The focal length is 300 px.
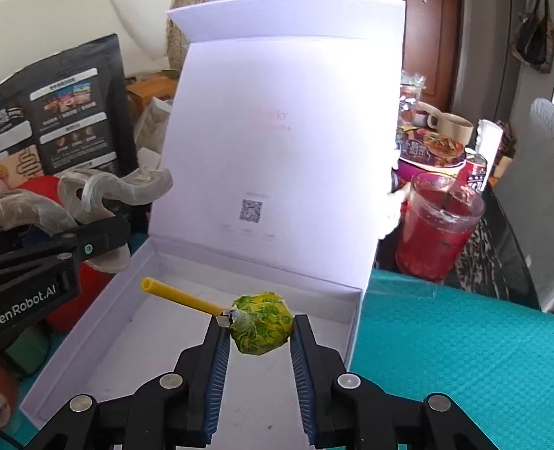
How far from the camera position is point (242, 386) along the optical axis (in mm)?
227

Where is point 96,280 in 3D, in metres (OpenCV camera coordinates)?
(-0.184, 0.055, 0.266)

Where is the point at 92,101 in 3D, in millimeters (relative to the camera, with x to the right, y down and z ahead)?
(-198, -139, 266)

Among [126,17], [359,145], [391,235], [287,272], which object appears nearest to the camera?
[359,145]

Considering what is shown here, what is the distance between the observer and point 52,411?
0.559ft

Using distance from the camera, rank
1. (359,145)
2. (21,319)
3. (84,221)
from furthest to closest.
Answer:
1. (359,145)
2. (84,221)
3. (21,319)

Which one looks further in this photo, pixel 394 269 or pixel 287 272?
pixel 394 269

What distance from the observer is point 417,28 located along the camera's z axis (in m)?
2.696

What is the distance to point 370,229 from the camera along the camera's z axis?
0.773 ft

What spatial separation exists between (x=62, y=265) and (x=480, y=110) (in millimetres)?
3389

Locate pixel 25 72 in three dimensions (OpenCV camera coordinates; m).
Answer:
(-0.273, -0.177, 0.216)

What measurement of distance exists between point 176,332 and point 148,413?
227 mm

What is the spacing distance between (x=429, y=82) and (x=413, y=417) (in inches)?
154.49

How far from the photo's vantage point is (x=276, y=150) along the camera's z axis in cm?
25.5

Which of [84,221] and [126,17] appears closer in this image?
[84,221]

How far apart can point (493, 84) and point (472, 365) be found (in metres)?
3.051

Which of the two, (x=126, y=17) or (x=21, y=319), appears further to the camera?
(x=126, y=17)

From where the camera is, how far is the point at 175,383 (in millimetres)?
70

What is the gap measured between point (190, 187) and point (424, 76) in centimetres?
375.2

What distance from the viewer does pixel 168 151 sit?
0.288 metres

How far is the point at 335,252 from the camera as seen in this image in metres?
0.244

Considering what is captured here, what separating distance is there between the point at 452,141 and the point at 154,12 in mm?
684

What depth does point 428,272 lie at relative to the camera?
0.307m
